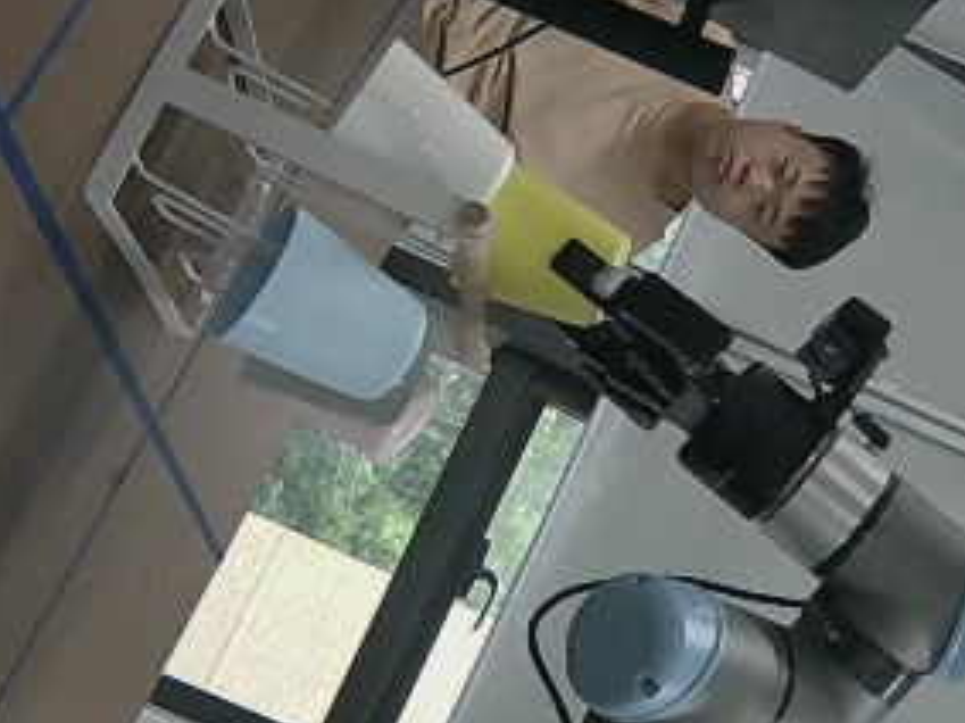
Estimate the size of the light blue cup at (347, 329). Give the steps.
True size ≈ 9.1 cm
Edges: (246, 266), (411, 370)
Size in pixels = √((411 − 246)² + (370 − 266)²) = 195 px
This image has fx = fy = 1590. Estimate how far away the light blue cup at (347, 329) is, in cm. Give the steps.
Distance = focal length × true size ÷ size in pixels = 1590 × 9.1 ÷ 195 = 74.2 cm
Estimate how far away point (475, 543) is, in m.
2.836
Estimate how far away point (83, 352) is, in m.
0.826
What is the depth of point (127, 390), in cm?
92.1
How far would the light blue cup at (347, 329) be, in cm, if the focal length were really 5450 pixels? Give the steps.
Distance = focal length × true size ÷ size in pixels = 5450 × 9.1 ÷ 195 = 254.3 cm
